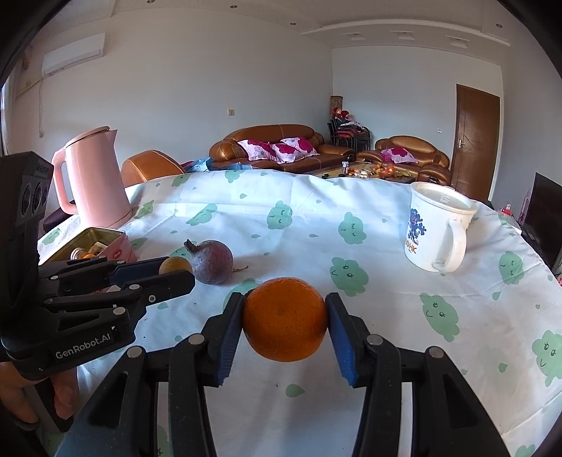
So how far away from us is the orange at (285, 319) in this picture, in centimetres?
9.8 cm

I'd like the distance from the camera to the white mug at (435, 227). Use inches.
8.1 in

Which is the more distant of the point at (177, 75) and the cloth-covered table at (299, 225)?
the point at (177, 75)

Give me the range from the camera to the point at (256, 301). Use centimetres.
10.7 cm

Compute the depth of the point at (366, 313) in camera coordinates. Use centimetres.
19.0 cm

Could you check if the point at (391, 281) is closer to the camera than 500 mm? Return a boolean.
true

